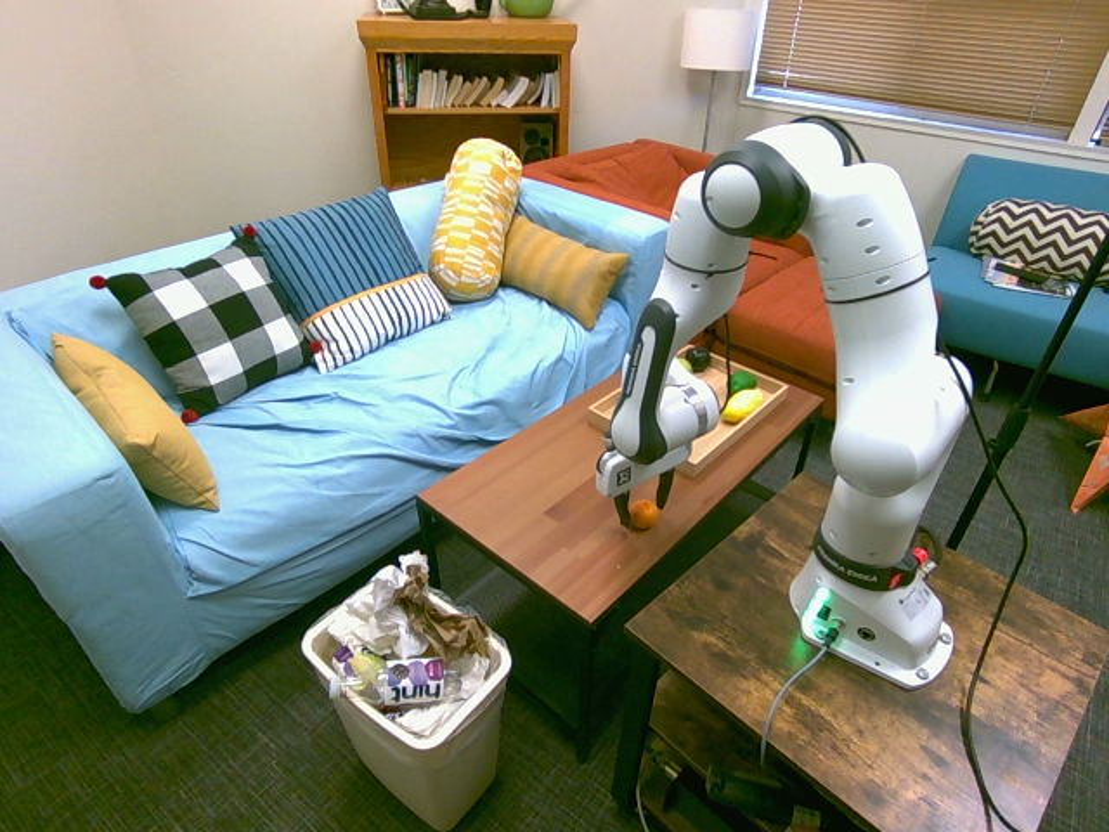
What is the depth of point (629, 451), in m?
1.023
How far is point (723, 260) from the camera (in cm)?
88.2
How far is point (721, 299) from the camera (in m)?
0.914
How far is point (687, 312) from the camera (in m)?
0.912
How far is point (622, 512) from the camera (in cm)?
122.9
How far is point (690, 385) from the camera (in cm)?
105.1
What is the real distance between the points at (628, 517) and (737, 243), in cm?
55.0
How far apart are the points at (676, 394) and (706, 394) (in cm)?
4.9
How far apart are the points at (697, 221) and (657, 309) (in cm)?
12.5
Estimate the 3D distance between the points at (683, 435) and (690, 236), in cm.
29.0
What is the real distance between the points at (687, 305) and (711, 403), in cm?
19.5
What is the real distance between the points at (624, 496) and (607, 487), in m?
0.061
